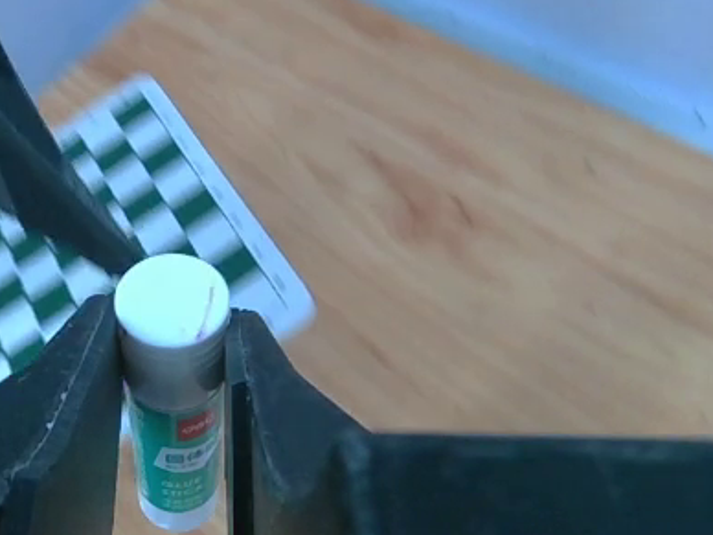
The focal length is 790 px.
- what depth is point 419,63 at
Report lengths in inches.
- about 27.7 inches
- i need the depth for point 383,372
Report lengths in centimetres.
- about 56.9 centimetres
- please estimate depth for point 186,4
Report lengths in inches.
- about 32.1 inches
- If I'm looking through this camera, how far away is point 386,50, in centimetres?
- about 72.2 centimetres
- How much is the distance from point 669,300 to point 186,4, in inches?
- about 21.7 inches
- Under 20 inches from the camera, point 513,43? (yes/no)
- no
